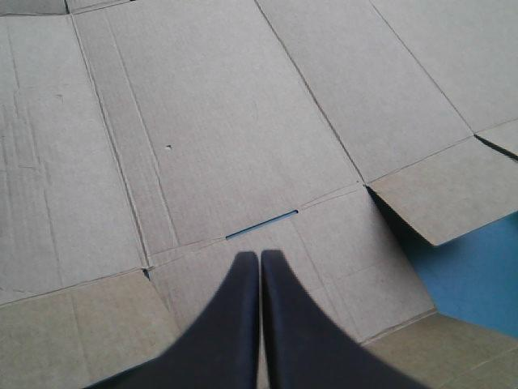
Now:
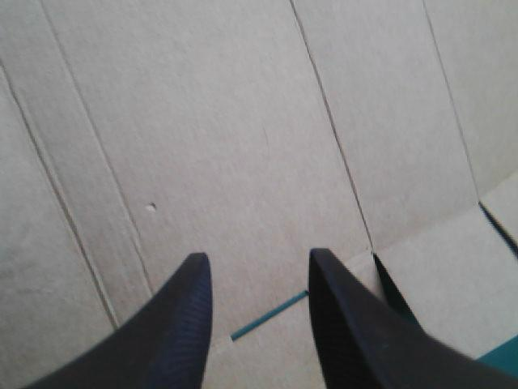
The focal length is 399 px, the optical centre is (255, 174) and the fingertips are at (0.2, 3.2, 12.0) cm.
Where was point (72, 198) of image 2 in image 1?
[119, 142]
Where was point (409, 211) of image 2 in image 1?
[396, 147]
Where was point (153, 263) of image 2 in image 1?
[166, 181]
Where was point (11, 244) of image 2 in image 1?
[78, 160]
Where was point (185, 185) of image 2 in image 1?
[193, 135]
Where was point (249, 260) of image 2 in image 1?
[241, 183]
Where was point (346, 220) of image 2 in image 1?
[332, 159]
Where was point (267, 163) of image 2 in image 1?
[256, 121]
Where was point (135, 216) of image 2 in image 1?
[157, 152]
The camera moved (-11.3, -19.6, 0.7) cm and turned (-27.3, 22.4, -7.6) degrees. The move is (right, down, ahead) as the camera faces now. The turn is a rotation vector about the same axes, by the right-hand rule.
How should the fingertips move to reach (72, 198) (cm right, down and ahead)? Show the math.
Match in image 1: (119, 142)
Lens distortion: small
Corrected for the turn = (119, 142) rotated by (27.3, -22.4, 7.6) degrees = (-134, -167)
Shift in y = -167 - 198 = -365 px
Pixels from centre = -167 - 174 = -341 px
Depth = (focal length × move down - pixels from centre × move ahead) / shift = (399 × (-19.6) - (-341) × 0.7) / (-365) = (-7820.4 - (-238.7)) / (-365) = -7581.7 / (-365) = 20.8 cm
Right of the camera = (x - centre x) × depth / focal length = (72 - 255) × 20.8 / 399 = -9.5 cm
Down from the camera = (y - centre y) × depth / focal length = (198 - 174) × 20.8 / 399 = 1.3 cm
From the fingertips = (right, down, depth) - fingertips = (-9.5, 1.3, 20.8) - (0.2, 3.2, 12.0) = (-9.7, -1.9, 8.8) cm
Is that point where the fingertips would close? no
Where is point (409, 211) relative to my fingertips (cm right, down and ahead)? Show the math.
Match in image 1: (396, 147)
Lens distortion: small
Corrected for the turn = (396, 147) rotated by (27.3, -22.4, 7.6) degrees = (257, -49)
Shift in y = -49 - 211 = -260 px
Pixels from centre = -49 - 174 = -223 px
Depth = (focal length × move down - pixels from centre × move ahead) / shift = (399 × (-19.6) - (-223) × 0.7) / (-260) = (-7820.4 - (-156.1)) / (-260) = -7664.3 / (-260) = 29.5 cm
Right of the camera = (x - centre x) × depth / focal length = (409 - 255) × 29.5 / 399 = 11.4 cm
Down from the camera = (y - centre y) × depth / focal length = (211 - 174) × 29.5 / 399 = 2.7 cm
From the fingertips = (right, down, depth) - fingertips = (11.4, 2.7, 29.5) - (0.2, 3.2, 12.0) = (11.2, -0.5, 17.5) cm
Is that point where the fingertips would close? no
